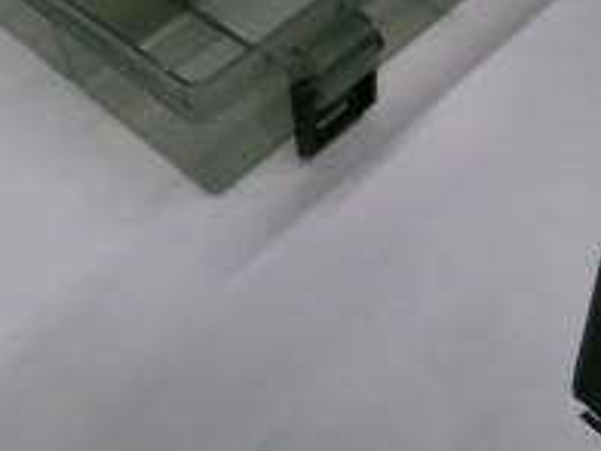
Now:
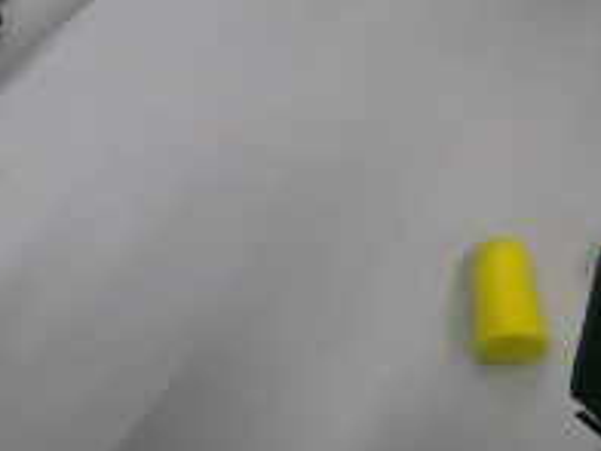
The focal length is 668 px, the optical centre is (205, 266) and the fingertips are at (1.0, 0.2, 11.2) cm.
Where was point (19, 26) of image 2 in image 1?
[386, 104]
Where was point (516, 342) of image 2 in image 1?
out of view
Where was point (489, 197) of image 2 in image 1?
out of view
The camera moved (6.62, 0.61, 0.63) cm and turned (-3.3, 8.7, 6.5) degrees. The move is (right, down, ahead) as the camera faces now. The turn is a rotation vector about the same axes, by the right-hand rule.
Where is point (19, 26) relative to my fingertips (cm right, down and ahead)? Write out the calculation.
In image 1: (386, 104)
Lens distortion: small
Without the rotation = (386, 104) rotated by (3.3, -8.7, -6.5) degrees = (262, 54)
Parallax in x = 262 − 19 = 243 px
Pixels from centre = 262 − 205 = 57 px
Depth = (focal length × move right − pixels from centre × move ahead) ÷ parallax = (668 × 6.62 − 57 × 0.63) ÷ 243 = (4422.16 − 35.91) ÷ 243 = 4386.25 ÷ 243 = 18.1 cm
Right of the camera = (x − centre x) × depth ÷ focal length = (19 − 205) × 18.1 ÷ 668 = -5.0 cm
Down from the camera = (y − centre y) × depth ÷ focal length = (26 − 266) × 18.1 ÷ 668 = -6.5 cm
From the fingertips = (right, down, depth) − fingertips = (-5.0, -6.5, 18.1) − (1.0, 0.2, 11.2) = (-6.0, -6.7, 6.9) cm
Between the fingers? no
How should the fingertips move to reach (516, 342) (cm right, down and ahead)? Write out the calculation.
In image 1: out of view, so can't triangulate
Depth ≈ 12.3 cm
Right of the camera = (x − centre x) × depth ÷ focal length = (516 − 205) × 12.3 ÷ 668 = 5.7 cm
Down from the camera = (y − centre y) × depth ÷ focal length = (342 − 266) × 12.3 ÷ 668 = 1.4 cm
From the fingertips = (right, down, depth) − fingertips = (5.7, 1.4, 12.3) − (1.0, 0.2, 11.2) = (4.7, 1.2, 1.1) cm
Between the fingers? maybe
